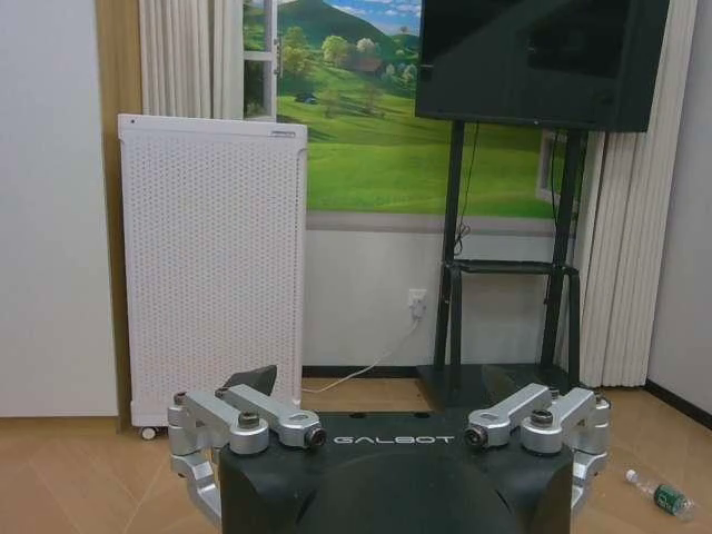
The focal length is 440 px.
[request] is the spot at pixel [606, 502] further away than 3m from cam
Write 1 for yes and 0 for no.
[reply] 0
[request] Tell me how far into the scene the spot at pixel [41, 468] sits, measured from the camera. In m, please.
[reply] 1.32m
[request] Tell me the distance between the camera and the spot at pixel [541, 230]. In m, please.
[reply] 2.02m
